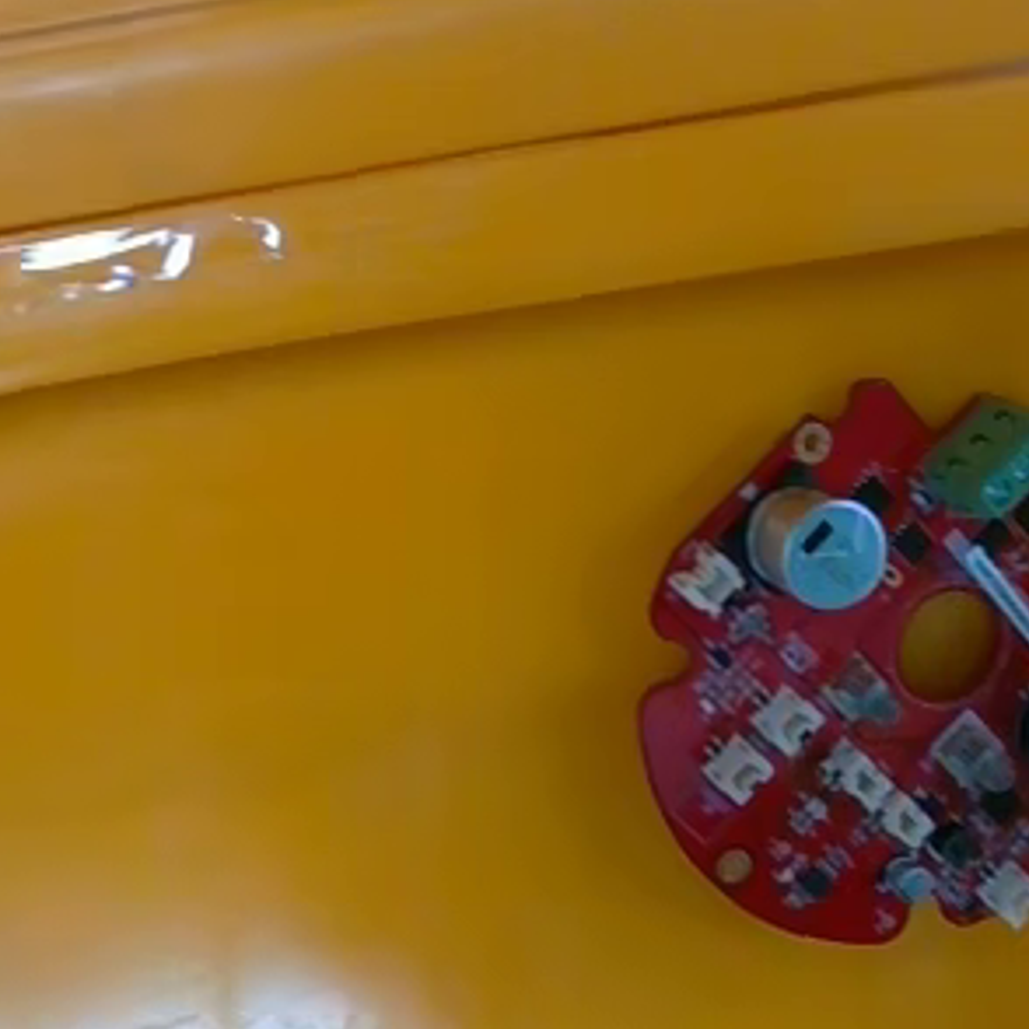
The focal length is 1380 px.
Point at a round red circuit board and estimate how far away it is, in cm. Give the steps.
Position in the image: (803, 768)
Opposite edges: (876, 941), (927, 426)
Span in pixels = √((927 − 876)² + (941 − 426)²) = 518 px
Real span ≈ 8.7 cm
Distance = focal length × real span ÷ span in pixels = 1380 × 8.7 ÷ 518 = 23.2 cm
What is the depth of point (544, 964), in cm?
24.5
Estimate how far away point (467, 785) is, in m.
0.230
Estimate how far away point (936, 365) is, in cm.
21.1
